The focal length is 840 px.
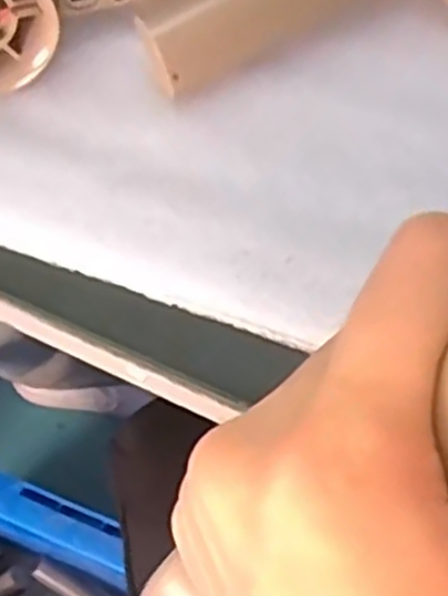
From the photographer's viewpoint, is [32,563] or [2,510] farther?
[32,563]

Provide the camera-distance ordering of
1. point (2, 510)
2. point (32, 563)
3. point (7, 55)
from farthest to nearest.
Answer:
point (32, 563)
point (2, 510)
point (7, 55)

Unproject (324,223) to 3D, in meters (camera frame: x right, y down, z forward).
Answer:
(0.035, -0.026, 0.300)

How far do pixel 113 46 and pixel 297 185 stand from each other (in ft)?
0.309

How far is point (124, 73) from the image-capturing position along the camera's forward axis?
33.4cm

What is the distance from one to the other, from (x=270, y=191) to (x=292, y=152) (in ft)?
0.062

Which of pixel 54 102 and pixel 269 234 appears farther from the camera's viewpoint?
pixel 54 102

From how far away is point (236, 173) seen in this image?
31.0cm

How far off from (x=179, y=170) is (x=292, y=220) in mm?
46

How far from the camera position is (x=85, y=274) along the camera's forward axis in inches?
12.03

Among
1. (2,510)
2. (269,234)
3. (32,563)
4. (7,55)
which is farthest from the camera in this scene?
(32,563)

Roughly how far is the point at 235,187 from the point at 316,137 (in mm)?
36

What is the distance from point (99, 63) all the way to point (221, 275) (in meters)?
0.105

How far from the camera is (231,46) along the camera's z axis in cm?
32.6

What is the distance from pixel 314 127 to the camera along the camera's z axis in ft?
1.040

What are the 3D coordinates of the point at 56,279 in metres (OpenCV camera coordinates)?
(-0.059, -0.006, 0.307)

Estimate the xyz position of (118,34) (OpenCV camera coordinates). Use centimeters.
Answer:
(-4.0, -10.0, 34.1)

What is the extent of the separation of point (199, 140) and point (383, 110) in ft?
0.227

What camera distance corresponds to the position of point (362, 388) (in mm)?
117

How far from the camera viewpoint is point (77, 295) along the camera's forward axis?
305 mm

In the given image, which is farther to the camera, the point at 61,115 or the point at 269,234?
the point at 61,115

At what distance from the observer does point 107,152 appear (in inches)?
12.52

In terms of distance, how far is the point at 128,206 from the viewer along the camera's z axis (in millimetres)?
308
